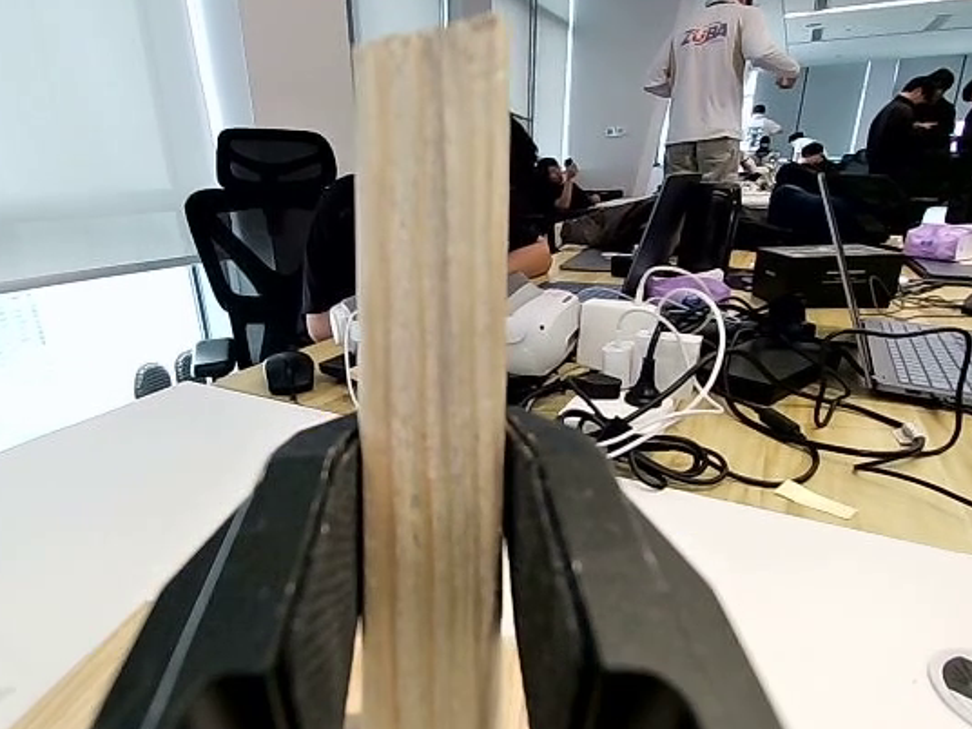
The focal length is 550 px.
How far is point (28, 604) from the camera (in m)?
0.337
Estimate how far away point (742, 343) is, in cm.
67.4
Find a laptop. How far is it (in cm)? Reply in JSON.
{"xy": [902, 367], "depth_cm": 63.9}
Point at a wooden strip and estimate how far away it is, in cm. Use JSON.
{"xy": [430, 89], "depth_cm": 7.1}
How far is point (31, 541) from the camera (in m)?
0.398
